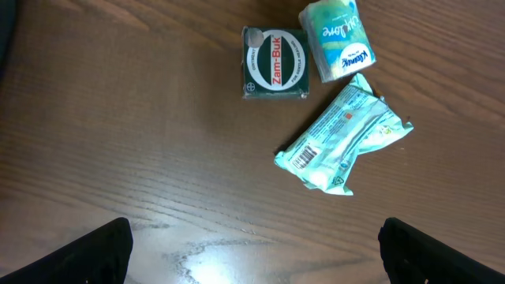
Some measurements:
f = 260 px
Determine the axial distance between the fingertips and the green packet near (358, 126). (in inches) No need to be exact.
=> 6 inches
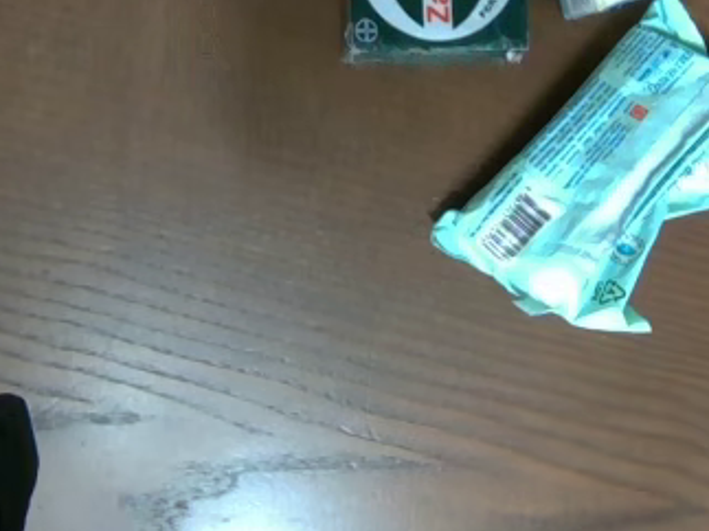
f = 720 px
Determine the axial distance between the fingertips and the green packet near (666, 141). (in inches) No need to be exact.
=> 6 inches
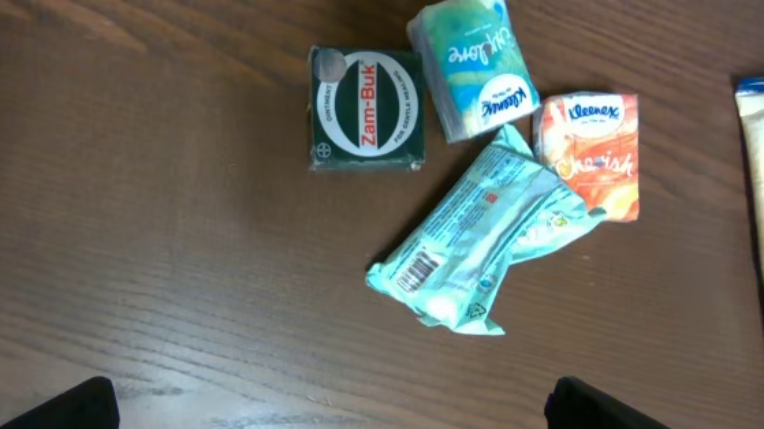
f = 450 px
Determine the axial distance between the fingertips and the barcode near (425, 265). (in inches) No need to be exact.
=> 6 inches
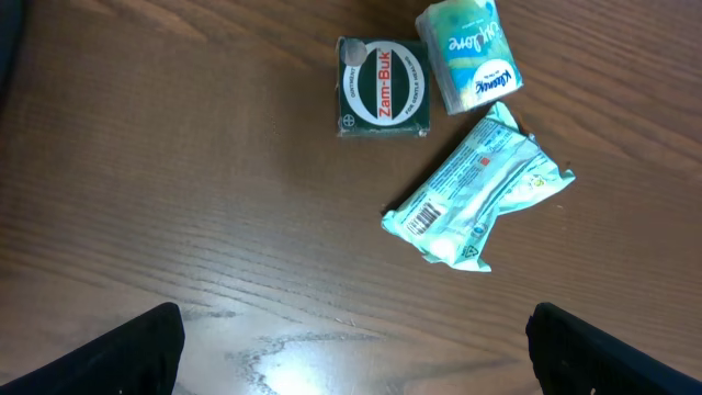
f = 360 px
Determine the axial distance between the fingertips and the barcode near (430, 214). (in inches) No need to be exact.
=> 6 inches
